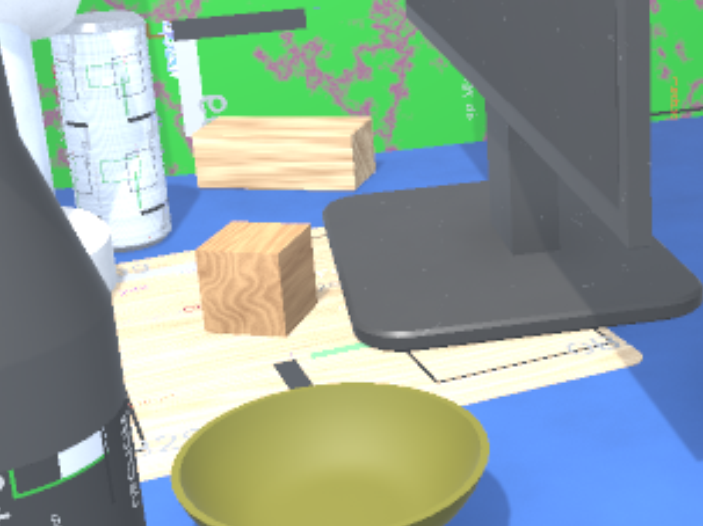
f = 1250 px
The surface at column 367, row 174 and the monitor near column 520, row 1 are 32.3 cm apart.
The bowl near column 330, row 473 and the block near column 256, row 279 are 14.8 cm apart.
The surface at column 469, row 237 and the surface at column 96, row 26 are 23.5 cm apart.
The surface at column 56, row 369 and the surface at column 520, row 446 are 26.0 cm apart.
